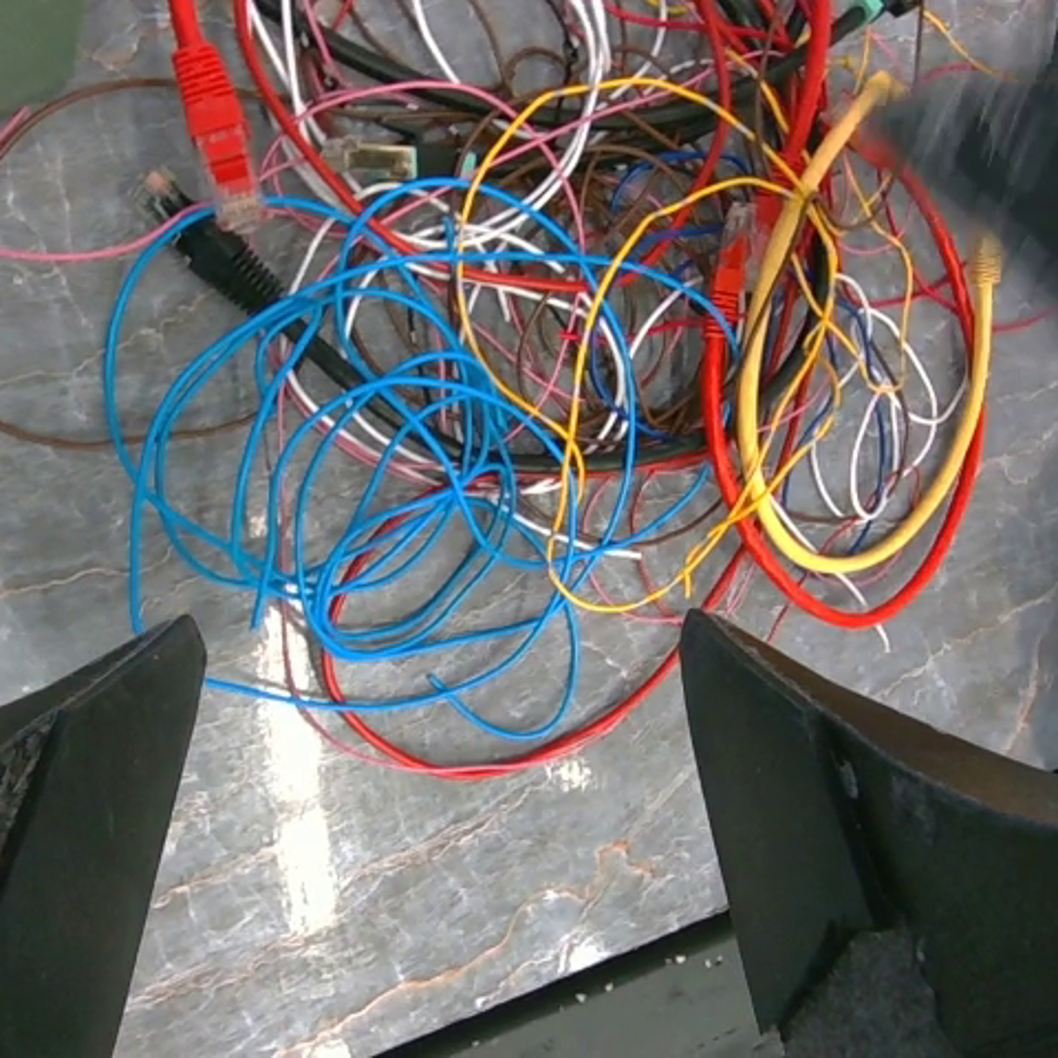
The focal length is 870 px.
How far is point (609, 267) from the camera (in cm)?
25.4
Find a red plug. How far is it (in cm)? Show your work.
Position in the image: (212, 111)
Opposite edges: (186, 121), (241, 107)
Apparent size = sqrt((241 - 186)^2 + (121 - 107)^2) = 57 px
Physical size: about 1.3 cm
Distance = focal length * physical size / apparent size = 870 * 1.3 / 57 = 19.8 cm
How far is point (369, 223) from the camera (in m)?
0.230
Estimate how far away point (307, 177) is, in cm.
22.7
